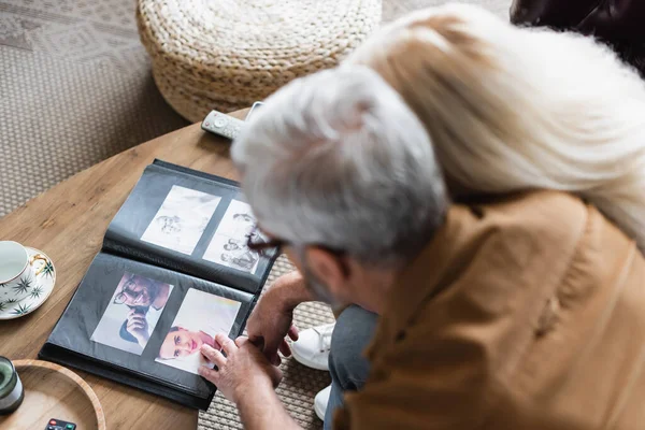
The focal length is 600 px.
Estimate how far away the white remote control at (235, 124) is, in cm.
123.6
